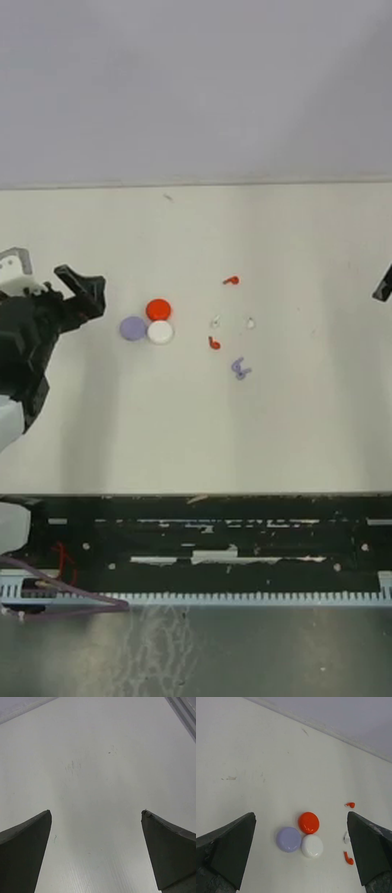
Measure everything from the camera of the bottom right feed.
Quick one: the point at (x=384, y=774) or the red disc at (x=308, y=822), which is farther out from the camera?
The point at (x=384, y=774).
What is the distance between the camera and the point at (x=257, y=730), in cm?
It's 41.8 centimetres away.
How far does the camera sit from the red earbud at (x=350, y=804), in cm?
44.3 centimetres, roughly.
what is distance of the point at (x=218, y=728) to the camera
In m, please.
Somewhere near 0.367 metres.
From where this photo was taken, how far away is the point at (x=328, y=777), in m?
It's about 0.459 metres away.
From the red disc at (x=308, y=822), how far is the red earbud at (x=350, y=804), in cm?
approx 16.6 centimetres
